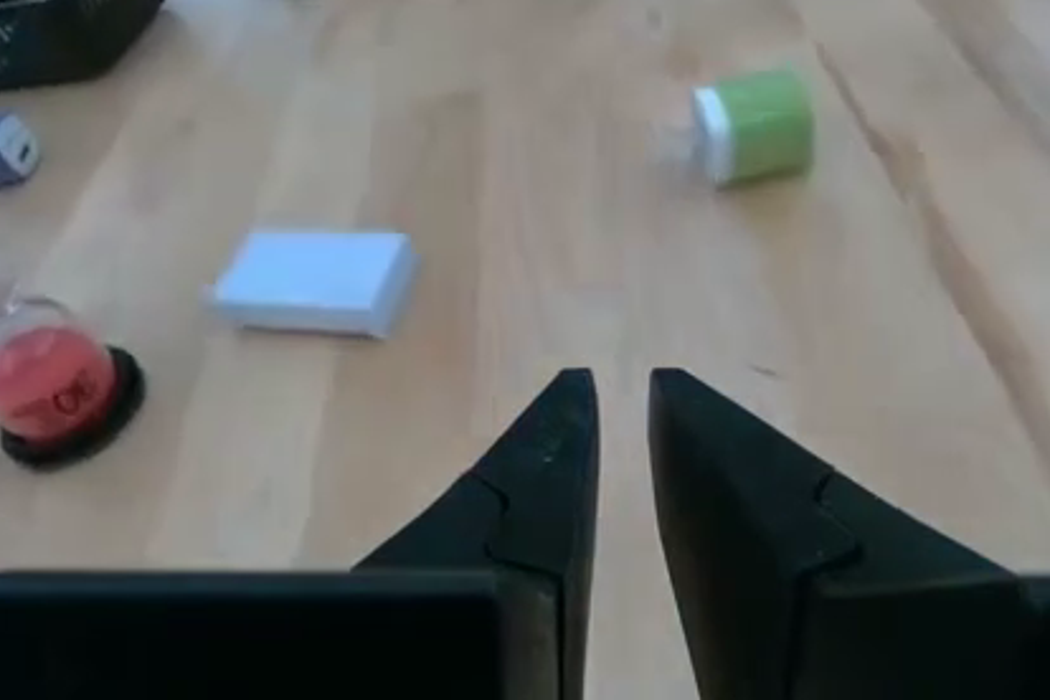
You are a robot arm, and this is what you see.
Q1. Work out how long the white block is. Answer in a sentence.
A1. Based on the photo, the length of the white block is estimated at 66 mm.

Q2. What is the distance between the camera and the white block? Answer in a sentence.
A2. The white block lies at roughly 266 mm from the camera.

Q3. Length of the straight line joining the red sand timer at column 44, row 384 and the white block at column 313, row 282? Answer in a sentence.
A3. The actual distance between the red sand timer and the white block is close to 83 mm.

